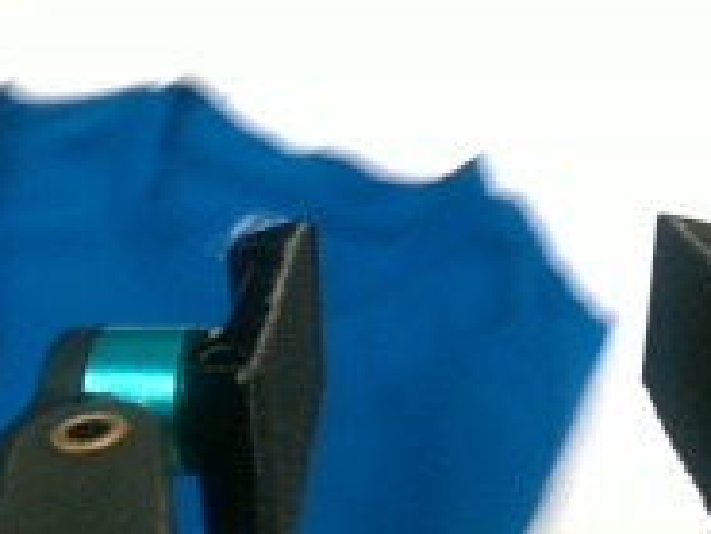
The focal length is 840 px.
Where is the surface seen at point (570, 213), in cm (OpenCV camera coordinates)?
(6.1, -1.5, 23.4)

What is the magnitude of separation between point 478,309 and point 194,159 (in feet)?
0.391

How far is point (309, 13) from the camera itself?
0.340m

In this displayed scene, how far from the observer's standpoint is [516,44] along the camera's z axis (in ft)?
0.973

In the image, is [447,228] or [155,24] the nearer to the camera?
[447,228]

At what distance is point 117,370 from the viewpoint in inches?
3.33

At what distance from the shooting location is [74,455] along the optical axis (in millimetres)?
69

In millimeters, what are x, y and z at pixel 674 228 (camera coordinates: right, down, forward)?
(40, -5, 102)

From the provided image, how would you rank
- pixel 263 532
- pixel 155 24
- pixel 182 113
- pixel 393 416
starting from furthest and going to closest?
pixel 155 24
pixel 182 113
pixel 393 416
pixel 263 532

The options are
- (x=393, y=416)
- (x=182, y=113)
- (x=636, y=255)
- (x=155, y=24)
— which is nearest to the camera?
(x=393, y=416)

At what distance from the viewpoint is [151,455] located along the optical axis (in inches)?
2.70

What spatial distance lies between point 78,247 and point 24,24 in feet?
0.559

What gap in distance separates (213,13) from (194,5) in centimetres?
1.3

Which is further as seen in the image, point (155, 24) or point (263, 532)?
point (155, 24)

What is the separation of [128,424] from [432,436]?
0.125 meters

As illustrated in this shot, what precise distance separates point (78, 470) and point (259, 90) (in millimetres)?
255

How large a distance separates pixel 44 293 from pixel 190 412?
18.9cm

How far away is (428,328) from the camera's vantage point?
20.9cm

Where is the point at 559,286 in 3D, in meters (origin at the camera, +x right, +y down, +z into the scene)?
(0.051, 0.005, 0.208)

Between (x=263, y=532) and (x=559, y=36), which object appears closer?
(x=263, y=532)

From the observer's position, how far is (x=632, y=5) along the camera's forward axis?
0.298 m

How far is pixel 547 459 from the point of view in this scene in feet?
0.580

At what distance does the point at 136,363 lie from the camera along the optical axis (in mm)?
85
